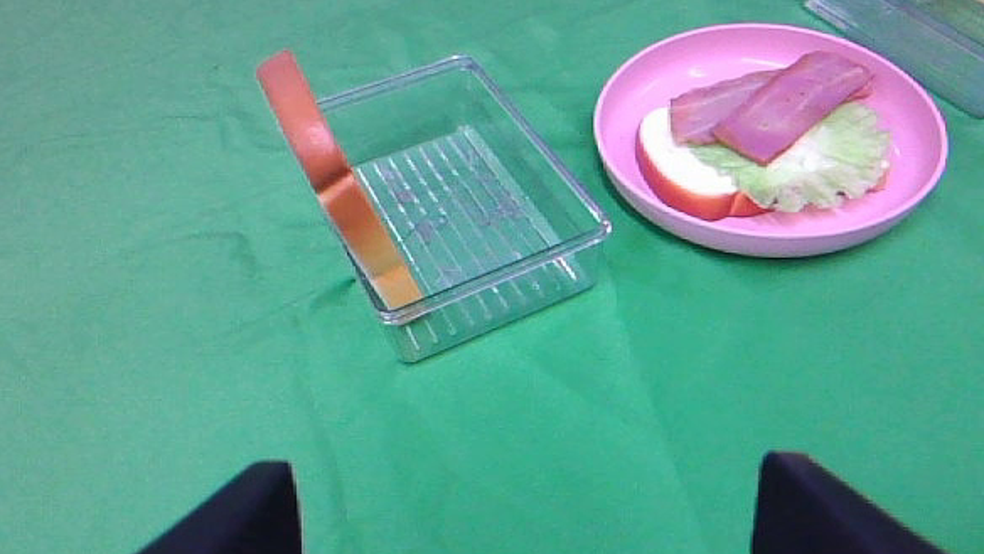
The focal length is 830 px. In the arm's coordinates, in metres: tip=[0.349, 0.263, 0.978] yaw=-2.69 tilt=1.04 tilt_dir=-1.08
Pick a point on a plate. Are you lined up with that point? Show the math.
Plate: at (779, 236)
Spot straight below the gripper: below the picture
Gap right in the picture ≈ 0.131 m
Gap up in the picture ≈ 0.261 m
Picture right, in the arm's axes = (cos(yaw), sin(yaw)) = (cos(-2.69), sin(-2.69)) = (-0.900, -0.436)
Picture up, in the arm's axes = (-sin(yaw), cos(yaw)) = (0.436, -0.900)
Move = gap right * picture right + gap up * picture up = 0.131 * (-0.900, -0.436) + 0.261 * (0.436, -0.900) = (-0.004, -0.292) m
Target = tip + move = (0.349, 0.263) + (-0.004, -0.292) = (0.345, -0.029) m
Distance to move = sqrt((-0.004)^2 + (-0.292)^2) = 0.292 m
Lined up (within 0.02 m)? 0.292 >= 0.02, so no
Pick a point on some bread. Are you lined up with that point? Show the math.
Bread: at (674, 170)
Spot straight below the gripper: below the picture
Gap right in the picture ≈ 0.082 m
Gap up in the picture ≈ 0.322 m
Picture right, in the arm's axes = (cos(yaw), sin(yaw)) = (cos(-2.69), sin(-2.69)) = (-0.900, -0.436)
Picture up, in the arm's axes = (-sin(yaw), cos(yaw)) = (0.436, -0.900)
Move = gap right * picture right + gap up * picture up = 0.082 * (-0.900, -0.436) + 0.322 * (0.436, -0.900) = (0.067, -0.326) m
Target = tip + move = (0.349, 0.263) + (0.067, -0.326) = (0.416, -0.063) m
Distance to move = sqrt(0.067^2 + (-0.326)^2) = 0.333 m
Lined up (within 0.02 m)? 0.333 >= 0.02, so no
